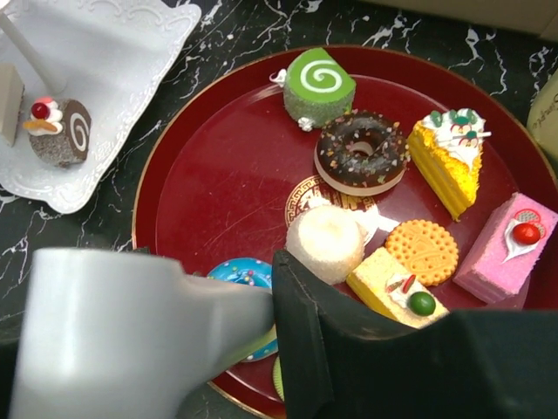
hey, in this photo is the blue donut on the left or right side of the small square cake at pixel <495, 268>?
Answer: left
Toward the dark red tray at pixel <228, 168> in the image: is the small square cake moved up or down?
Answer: up
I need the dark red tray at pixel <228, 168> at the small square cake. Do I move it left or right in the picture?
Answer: right
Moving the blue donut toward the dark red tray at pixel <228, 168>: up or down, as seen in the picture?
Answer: up
